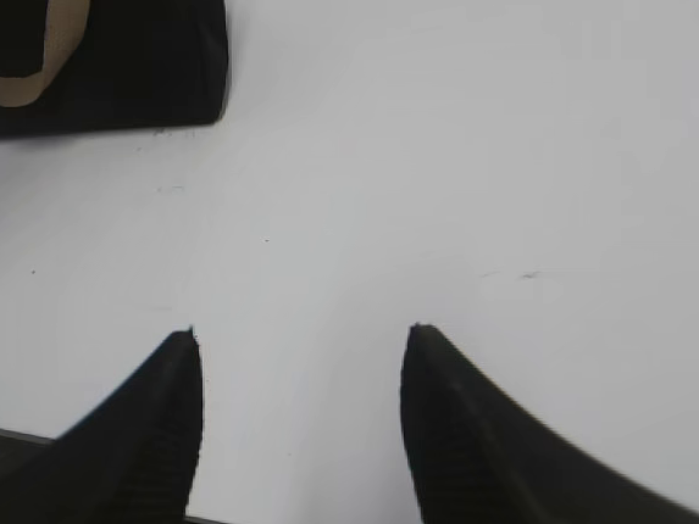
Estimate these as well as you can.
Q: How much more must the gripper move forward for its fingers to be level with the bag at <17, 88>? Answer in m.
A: Approx. 0.332 meters.
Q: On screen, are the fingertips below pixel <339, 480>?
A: No.
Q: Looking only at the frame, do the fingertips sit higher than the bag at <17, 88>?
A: No.
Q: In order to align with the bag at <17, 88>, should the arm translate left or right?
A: Left.
